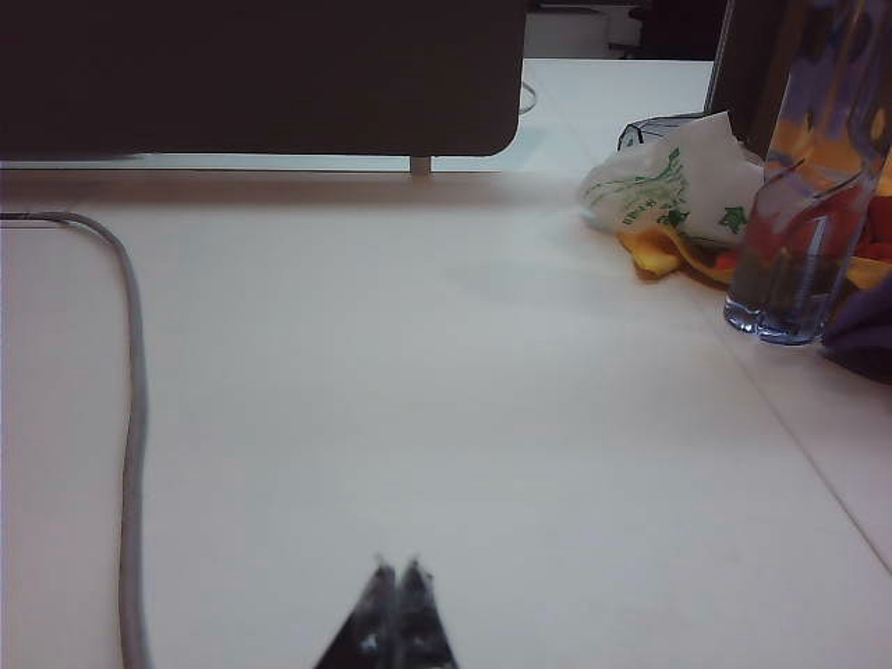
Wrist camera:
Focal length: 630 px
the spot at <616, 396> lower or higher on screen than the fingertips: higher
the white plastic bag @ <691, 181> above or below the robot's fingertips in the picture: above
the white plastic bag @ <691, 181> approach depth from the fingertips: 15 in
